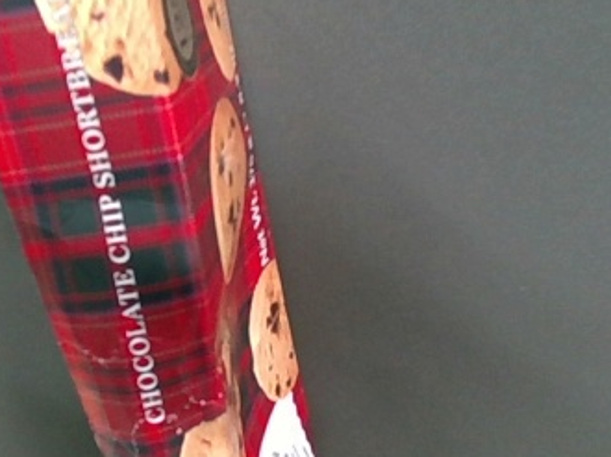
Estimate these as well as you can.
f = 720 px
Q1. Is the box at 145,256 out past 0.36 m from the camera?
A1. no

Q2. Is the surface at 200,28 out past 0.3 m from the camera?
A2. no

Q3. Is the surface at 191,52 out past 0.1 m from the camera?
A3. yes

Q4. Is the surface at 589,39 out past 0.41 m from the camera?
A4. no

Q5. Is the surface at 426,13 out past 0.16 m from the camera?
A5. yes

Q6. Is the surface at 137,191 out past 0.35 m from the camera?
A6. no

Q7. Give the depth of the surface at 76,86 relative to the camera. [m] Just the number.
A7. 0.13

